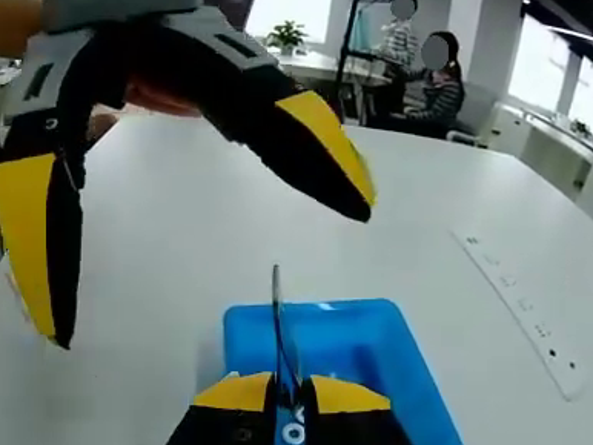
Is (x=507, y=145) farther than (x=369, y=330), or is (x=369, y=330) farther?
(x=507, y=145)

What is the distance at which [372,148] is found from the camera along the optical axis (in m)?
0.668

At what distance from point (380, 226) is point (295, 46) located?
9.900 ft

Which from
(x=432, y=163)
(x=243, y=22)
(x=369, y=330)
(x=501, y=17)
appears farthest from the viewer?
(x=501, y=17)

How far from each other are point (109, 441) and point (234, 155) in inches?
18.08

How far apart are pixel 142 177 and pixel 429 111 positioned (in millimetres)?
1936

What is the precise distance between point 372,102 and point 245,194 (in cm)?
203.1

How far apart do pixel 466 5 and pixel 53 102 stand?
4.622m

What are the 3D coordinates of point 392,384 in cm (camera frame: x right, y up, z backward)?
(6.8, -11.4, -20.1)

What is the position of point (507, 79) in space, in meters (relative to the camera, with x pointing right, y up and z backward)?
(2.817, 1.936, -3.359)

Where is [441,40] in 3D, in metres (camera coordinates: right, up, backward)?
(0.949, 1.197, -1.734)

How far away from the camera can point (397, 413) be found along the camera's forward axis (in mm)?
188

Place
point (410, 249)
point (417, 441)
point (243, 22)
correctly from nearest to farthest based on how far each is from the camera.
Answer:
point (417, 441) < point (410, 249) < point (243, 22)

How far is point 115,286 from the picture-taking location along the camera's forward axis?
0.259m

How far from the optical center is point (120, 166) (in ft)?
1.494

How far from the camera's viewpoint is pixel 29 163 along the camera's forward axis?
2.41 inches

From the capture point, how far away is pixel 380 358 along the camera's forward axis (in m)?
0.222

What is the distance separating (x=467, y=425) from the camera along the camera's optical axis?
186 mm

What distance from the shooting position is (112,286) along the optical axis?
0.848ft

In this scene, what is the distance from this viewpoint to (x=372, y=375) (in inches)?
8.68

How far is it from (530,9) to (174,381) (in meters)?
5.840

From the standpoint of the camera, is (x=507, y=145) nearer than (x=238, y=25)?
No
